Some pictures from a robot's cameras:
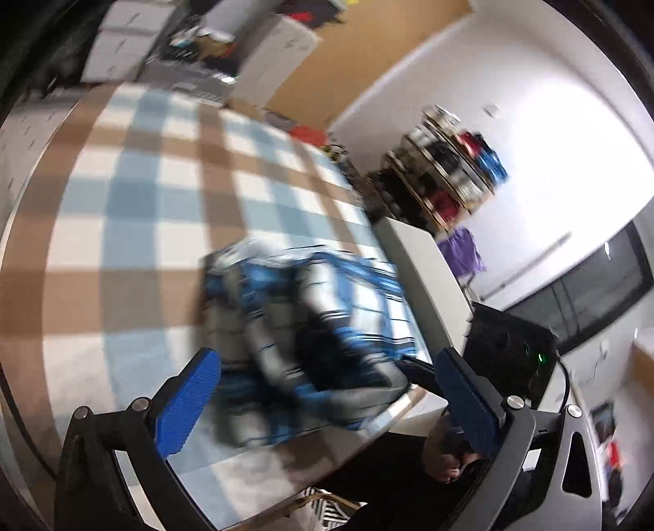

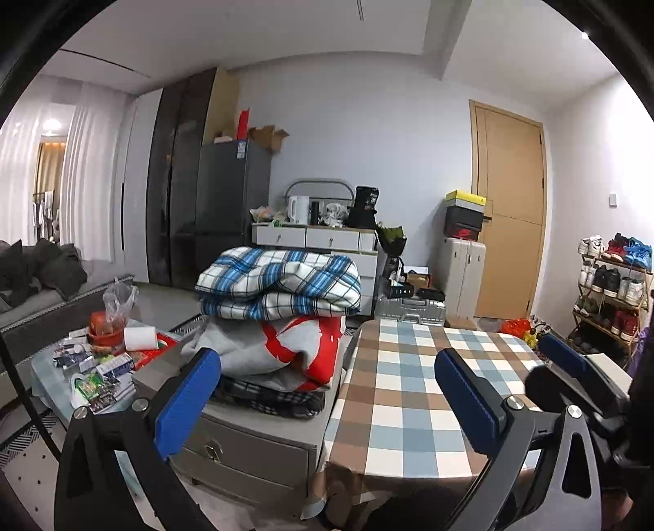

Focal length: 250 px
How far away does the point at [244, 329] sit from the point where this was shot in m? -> 0.302 metres.
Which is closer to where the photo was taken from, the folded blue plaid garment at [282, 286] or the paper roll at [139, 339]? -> The folded blue plaid garment.
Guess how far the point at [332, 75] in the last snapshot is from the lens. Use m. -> 1.685 metres.
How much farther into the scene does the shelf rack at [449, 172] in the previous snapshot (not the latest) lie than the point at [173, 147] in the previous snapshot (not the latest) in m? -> 0.926 metres.
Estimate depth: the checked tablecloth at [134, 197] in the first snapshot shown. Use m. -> 0.202 metres.
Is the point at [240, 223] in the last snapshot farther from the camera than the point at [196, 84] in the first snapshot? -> Yes.
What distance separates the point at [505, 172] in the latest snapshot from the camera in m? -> 1.629 metres.
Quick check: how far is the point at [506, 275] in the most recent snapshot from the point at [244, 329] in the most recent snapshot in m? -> 2.317 metres.
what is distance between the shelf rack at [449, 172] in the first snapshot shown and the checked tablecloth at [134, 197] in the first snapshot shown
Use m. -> 1.437 metres.
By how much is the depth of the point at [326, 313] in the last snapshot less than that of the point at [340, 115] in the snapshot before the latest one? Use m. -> 1.636 metres.
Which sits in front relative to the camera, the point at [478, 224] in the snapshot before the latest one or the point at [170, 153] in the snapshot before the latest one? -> The point at [170, 153] in the snapshot before the latest one.
